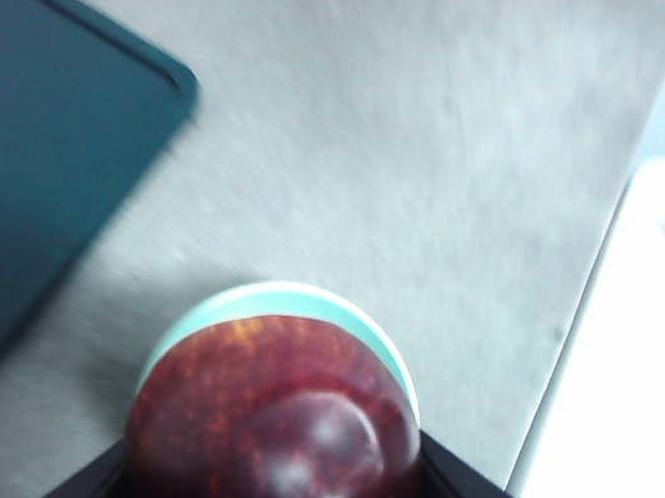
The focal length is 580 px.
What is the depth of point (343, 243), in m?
0.338
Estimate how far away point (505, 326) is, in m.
0.339
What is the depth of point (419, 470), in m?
0.102
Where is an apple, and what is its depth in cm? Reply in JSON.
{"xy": [272, 435], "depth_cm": 8.9}
